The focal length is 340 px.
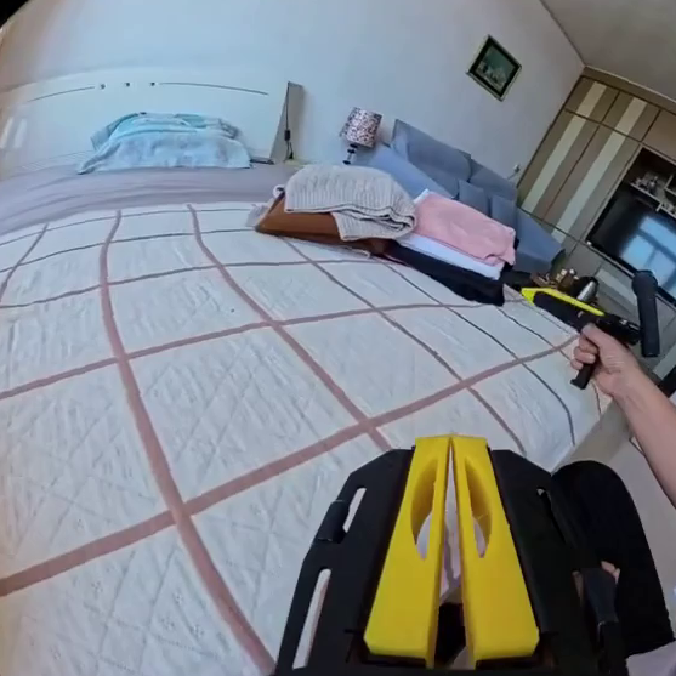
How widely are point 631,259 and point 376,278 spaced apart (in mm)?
3911

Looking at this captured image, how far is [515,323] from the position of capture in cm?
75.7

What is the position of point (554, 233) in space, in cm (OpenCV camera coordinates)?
(247.5, -144.5, 361.0)

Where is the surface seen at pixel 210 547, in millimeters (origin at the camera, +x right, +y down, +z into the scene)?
(-100, 137, 208)

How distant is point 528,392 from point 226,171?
1.648m

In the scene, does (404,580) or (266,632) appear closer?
(404,580)

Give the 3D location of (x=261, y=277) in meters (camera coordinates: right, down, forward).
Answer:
(-0.133, -0.107, 0.607)

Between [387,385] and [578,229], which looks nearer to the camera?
[387,385]

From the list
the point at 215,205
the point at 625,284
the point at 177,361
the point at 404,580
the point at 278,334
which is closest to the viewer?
the point at 404,580

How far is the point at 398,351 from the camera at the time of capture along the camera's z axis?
48.7 centimetres

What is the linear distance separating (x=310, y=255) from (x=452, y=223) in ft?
1.285

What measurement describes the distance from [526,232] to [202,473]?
407.2cm

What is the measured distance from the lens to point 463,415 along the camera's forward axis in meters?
0.391

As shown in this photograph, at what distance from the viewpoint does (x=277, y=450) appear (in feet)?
0.958

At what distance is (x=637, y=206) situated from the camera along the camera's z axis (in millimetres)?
2863

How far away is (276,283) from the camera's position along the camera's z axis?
596 mm

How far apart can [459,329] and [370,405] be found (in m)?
0.335

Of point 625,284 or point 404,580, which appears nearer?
point 404,580

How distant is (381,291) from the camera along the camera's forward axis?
0.674 metres

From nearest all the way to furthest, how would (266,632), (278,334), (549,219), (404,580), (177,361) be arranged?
(404,580)
(266,632)
(177,361)
(278,334)
(549,219)

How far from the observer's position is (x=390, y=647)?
46 mm

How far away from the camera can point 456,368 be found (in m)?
0.490

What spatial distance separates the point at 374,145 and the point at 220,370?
8.856 ft
